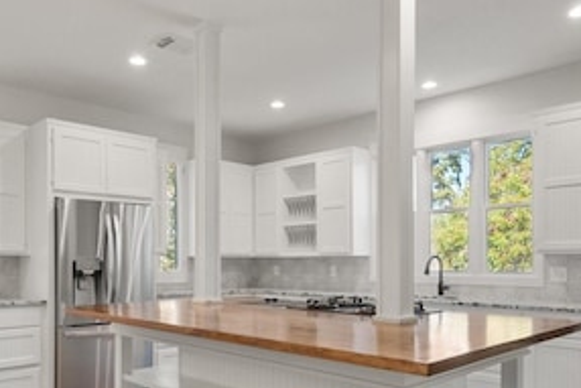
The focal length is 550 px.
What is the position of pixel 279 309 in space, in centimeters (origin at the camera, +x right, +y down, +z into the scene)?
(-7, 68, 311)

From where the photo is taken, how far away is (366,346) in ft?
5.84

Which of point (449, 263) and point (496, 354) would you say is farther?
point (449, 263)

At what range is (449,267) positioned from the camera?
5104 mm

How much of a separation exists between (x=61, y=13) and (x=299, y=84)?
211 centimetres

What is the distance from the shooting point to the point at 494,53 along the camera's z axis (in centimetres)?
436

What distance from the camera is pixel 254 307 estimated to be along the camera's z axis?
3171 millimetres

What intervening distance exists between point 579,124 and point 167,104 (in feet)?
11.7

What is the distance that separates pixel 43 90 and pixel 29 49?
1.00 meters

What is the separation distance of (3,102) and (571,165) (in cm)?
459

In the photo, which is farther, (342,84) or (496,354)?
(342,84)

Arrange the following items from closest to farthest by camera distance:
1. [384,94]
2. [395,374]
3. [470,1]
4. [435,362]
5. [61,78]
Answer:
[435,362] → [395,374] → [384,94] → [470,1] → [61,78]

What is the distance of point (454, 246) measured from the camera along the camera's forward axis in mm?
5117

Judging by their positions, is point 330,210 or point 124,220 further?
point 330,210

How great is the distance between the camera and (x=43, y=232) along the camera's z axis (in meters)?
4.36

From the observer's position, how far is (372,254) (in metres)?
5.58

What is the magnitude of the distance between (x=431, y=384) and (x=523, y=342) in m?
0.46

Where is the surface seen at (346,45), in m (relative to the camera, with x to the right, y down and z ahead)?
(0.39, -1.03, 4.21)

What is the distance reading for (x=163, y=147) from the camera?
5.94m

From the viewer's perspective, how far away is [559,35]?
13.3 ft

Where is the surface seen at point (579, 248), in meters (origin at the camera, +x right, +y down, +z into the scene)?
(2.06, 0.43, 4.06)

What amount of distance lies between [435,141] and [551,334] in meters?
3.27

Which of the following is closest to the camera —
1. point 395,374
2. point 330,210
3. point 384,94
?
point 395,374
